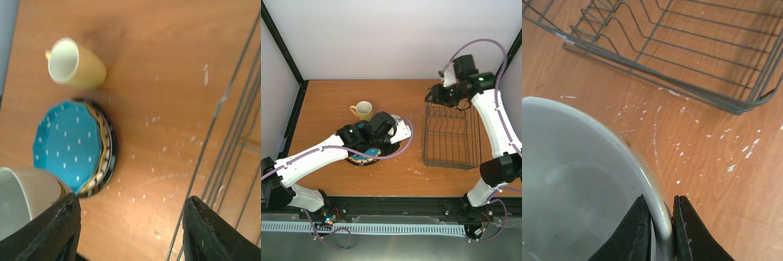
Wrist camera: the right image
* **depth reading for the cream-white bowl at pixel x=557, y=179:** 13.0 cm.
* **distant one of the point at x=736, y=136, the point at x=637, y=111:** The point at x=637, y=111.
* **camera depth of the point at x=585, y=134:** 10.6 cm.
* **the point at x=606, y=136 range from camera:** 7.8 cm.
* **sensor-to-point at x=645, y=146 distance:** 33.3 cm.
